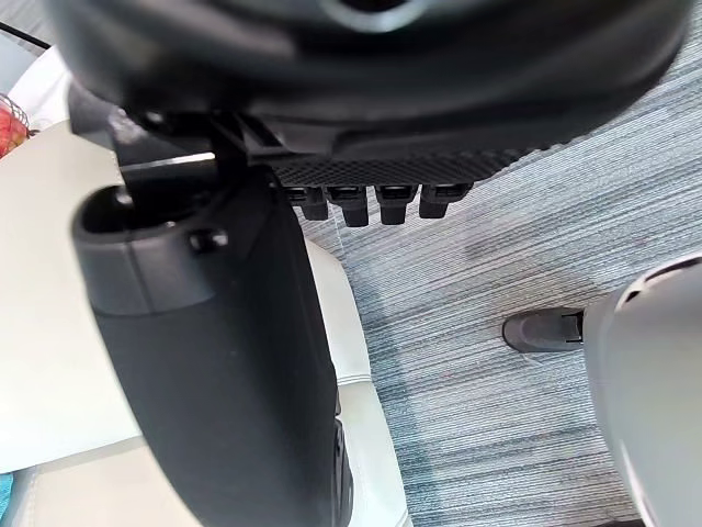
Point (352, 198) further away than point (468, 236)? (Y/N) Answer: N
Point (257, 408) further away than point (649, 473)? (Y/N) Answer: N
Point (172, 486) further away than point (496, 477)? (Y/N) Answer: N
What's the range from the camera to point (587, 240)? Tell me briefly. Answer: The depth is 505 mm.
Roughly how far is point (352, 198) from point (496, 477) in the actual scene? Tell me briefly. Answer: Looks like 562 mm.
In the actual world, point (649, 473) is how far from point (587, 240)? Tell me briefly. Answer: The distance is about 449 mm.
